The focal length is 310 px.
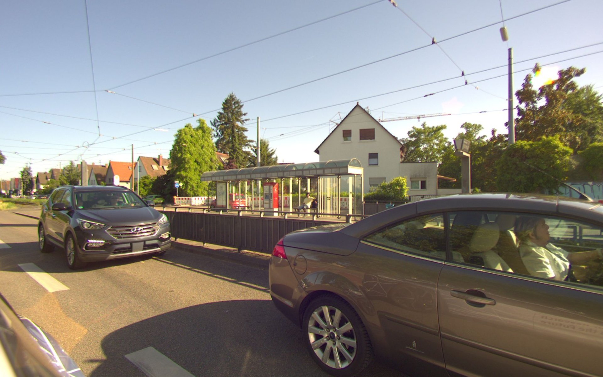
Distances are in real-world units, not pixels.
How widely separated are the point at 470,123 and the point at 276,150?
3593cm

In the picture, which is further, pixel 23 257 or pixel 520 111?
pixel 520 111

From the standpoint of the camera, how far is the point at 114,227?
633 cm

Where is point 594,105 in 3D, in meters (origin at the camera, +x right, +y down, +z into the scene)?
(35.00, -9.33, 36.84)

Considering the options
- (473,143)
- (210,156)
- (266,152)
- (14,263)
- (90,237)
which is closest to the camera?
(90,237)

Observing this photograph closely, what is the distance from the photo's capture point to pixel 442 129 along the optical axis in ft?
174

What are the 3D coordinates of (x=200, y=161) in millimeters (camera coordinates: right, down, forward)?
(-14373, -3843, 46758)

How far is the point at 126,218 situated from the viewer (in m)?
6.50

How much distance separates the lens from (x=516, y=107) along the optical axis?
2341 cm

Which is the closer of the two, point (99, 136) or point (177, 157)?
point (99, 136)

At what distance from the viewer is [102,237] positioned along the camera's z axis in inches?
242

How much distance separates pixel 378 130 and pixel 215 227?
31127 mm

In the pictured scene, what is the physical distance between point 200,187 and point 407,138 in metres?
37.8

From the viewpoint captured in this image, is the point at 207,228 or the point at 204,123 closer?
the point at 207,228

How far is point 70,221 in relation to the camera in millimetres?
6221

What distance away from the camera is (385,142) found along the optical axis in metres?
35.4

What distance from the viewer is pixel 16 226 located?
15323 mm

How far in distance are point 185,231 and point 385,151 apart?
30.3m

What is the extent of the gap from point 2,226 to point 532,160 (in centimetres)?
2861

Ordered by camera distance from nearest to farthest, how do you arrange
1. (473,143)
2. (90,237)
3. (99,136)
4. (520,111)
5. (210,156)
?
(90,237)
(99,136)
(520,111)
(473,143)
(210,156)

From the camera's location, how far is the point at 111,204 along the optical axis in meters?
8.28

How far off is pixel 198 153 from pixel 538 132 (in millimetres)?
40481

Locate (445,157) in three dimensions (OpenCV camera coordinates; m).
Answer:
(25.95, -5.04, 54.72)
